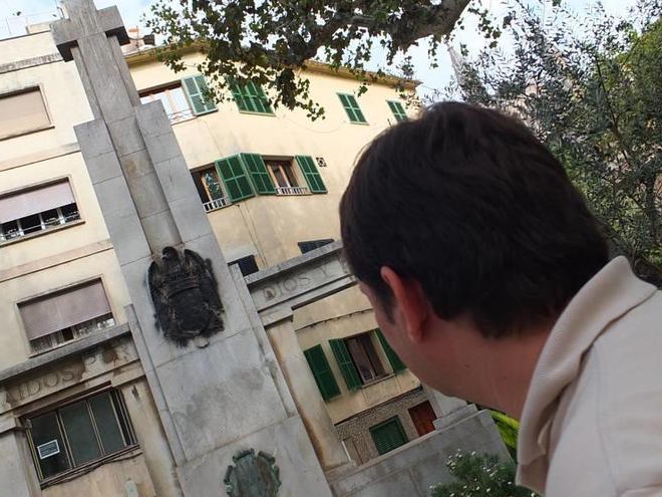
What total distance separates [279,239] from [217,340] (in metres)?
9.59

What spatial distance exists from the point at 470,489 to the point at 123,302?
1222 centimetres

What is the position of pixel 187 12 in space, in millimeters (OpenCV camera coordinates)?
(-2443, -4002, 12103)

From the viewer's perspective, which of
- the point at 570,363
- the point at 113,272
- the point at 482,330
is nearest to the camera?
the point at 570,363

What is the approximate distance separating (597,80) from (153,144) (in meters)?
7.19

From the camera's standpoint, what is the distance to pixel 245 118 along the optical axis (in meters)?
22.0

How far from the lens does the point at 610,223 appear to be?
35.2 ft

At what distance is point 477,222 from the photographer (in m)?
1.11

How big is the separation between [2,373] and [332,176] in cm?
1439

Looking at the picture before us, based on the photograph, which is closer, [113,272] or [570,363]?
[570,363]

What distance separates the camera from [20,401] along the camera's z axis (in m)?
11.0

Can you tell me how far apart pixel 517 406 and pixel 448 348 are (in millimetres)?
148

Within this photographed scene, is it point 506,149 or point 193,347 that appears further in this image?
point 193,347

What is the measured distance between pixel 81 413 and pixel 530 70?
966cm

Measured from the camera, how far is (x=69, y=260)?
60.9 ft

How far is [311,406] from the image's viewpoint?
1068 centimetres

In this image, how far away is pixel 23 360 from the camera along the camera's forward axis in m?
17.2

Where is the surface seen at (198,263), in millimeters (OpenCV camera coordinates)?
(-2075, 235, 11131)

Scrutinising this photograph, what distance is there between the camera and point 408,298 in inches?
47.5

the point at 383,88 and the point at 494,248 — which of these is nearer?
the point at 494,248

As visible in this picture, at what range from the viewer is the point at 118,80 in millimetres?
12357

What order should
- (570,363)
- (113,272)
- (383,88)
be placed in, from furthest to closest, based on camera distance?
(383,88) → (113,272) → (570,363)

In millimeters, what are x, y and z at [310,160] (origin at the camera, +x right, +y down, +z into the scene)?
(-662, -2848, 22961)
